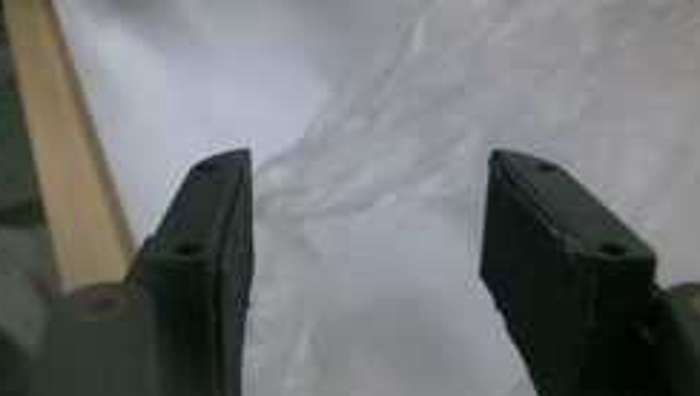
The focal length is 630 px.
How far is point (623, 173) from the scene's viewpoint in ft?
0.68

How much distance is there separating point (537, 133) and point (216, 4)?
16.4 cm

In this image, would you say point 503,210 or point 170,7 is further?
point 170,7

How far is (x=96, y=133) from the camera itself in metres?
0.24

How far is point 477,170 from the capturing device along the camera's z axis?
21.6 centimetres

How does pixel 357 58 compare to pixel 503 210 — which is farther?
pixel 357 58

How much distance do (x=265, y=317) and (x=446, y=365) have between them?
5.2 cm

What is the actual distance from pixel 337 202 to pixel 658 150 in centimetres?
10.7

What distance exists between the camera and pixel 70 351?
0.06 metres

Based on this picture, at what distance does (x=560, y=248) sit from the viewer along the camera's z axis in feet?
0.25

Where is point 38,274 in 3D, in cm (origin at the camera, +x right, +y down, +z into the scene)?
(-16.3, 4.0, 32.0)

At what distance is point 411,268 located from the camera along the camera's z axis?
0.620 feet

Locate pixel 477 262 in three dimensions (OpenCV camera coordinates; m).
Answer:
(0.038, 0.019, 0.190)

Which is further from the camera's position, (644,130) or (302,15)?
(302,15)

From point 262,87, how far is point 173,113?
0.04 m

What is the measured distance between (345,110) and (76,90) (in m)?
0.12

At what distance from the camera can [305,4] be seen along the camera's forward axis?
290 millimetres

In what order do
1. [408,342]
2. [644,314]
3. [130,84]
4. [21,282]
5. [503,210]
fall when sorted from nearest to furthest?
[644,314] < [503,210] < [408,342] < [130,84] < [21,282]

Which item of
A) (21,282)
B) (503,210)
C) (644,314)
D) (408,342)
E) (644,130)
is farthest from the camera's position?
(21,282)

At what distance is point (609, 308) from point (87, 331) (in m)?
0.06

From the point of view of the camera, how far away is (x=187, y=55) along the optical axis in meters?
0.27

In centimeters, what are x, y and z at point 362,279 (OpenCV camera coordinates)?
(0.4, 2.4, 18.7)

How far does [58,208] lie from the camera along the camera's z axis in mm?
216
